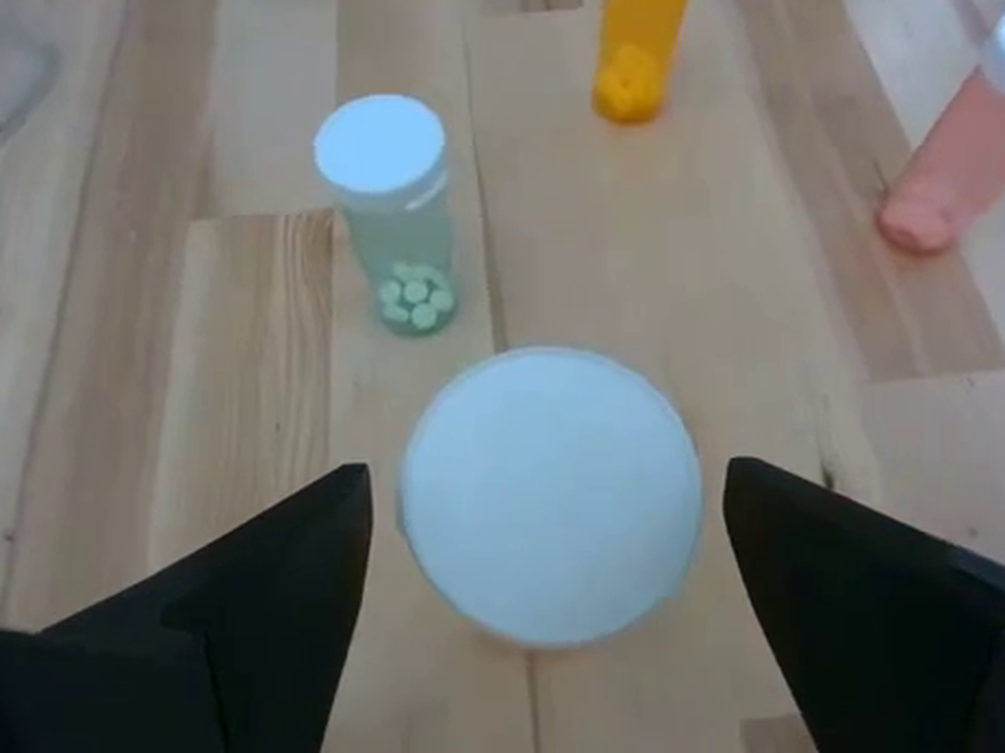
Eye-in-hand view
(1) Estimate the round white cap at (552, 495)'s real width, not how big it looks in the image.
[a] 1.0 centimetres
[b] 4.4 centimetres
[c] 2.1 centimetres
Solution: [b] 4.4 centimetres
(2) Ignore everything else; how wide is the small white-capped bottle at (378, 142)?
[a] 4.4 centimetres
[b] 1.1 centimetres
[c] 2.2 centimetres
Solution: [c] 2.2 centimetres
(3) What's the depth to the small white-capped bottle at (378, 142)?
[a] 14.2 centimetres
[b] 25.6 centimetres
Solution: [a] 14.2 centimetres
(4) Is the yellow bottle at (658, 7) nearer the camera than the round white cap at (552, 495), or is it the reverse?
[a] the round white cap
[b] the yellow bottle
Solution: [a] the round white cap
